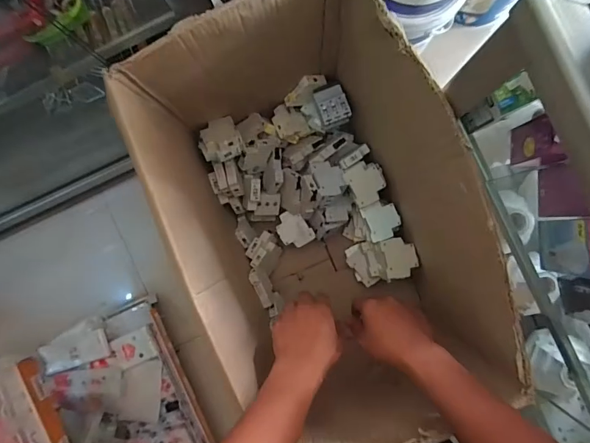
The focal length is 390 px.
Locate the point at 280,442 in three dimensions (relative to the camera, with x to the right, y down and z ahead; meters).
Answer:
(-0.014, 0.216, 0.381)

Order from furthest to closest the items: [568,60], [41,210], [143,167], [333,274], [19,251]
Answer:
1. [19,251]
2. [41,210]
3. [333,274]
4. [143,167]
5. [568,60]

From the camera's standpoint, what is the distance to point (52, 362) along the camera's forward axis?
3.941 ft

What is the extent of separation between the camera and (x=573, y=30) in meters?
0.267

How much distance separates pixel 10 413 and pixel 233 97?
726mm

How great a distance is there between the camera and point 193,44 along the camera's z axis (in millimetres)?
492

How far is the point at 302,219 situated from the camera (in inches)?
33.65

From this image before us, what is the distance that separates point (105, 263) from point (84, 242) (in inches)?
6.24

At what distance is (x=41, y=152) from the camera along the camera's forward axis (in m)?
1.092

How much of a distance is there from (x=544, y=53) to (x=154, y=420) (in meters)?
1.307

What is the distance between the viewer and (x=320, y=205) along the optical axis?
2.575 feet

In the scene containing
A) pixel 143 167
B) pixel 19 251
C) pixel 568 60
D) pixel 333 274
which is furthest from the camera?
pixel 19 251

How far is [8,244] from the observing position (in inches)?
59.83

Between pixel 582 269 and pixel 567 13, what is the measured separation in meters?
0.279

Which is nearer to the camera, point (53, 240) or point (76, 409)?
point (76, 409)

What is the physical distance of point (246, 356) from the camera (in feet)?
1.748

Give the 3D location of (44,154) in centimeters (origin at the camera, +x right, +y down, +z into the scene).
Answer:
(-70.0, -18.6, 110.3)

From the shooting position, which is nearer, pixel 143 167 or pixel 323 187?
pixel 143 167

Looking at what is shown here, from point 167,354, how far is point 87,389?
0.840 feet

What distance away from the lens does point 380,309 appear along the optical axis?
0.525 metres

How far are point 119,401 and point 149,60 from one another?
3.548 ft

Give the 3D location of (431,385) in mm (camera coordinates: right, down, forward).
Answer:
(143, 173, 412)

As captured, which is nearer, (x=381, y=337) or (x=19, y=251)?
(x=381, y=337)
